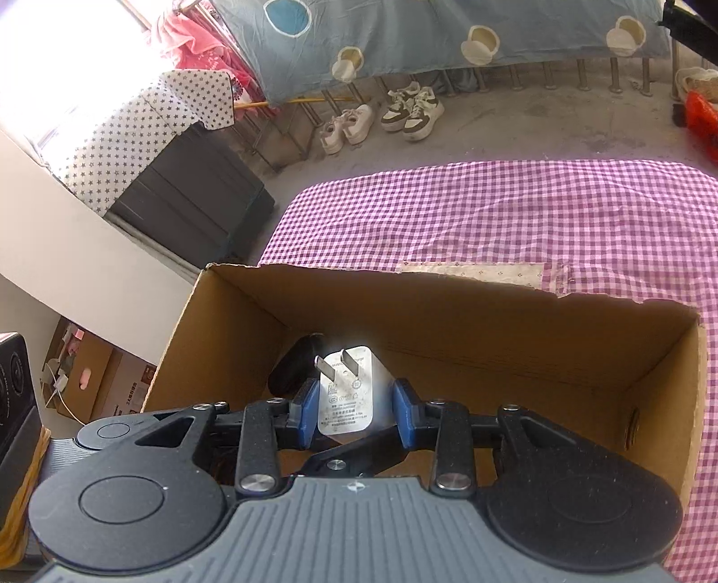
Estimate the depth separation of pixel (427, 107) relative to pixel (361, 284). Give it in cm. approximately 88.2 cm
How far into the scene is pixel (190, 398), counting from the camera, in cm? approximately 23.8 cm
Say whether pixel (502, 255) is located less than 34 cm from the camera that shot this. yes
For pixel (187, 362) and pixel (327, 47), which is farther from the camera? pixel (327, 47)
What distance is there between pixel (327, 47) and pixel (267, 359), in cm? approximately 132.6 cm
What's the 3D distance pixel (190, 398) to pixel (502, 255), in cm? approximately 27.5 cm
